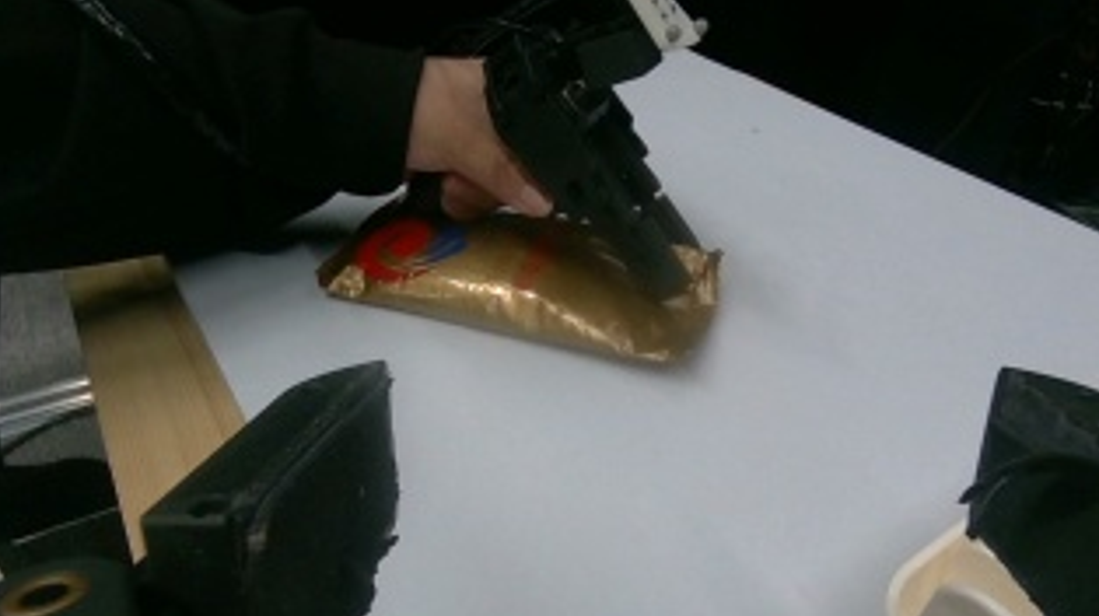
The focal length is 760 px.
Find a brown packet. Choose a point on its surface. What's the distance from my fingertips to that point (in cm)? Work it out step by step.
Where the fingertips would meet: at (667, 418), depth: about 11.2 cm
Brown packet: at (509, 274), depth: about 37.9 cm
Forward = object depth - fingertip depth = 37.9 - 11.2 = 26.7 cm
Right of the fingertips: about -5.8 cm
Down from the fingertips: about -5.6 cm
Distance = sqrt(forward^2 + right^2 + down^2) = sqrt(26.7^2 + (-5.8)^2 + (-5.6)^2) = 27.9 cm
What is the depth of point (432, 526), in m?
0.285
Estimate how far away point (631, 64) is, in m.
0.320
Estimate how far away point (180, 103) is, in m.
0.341
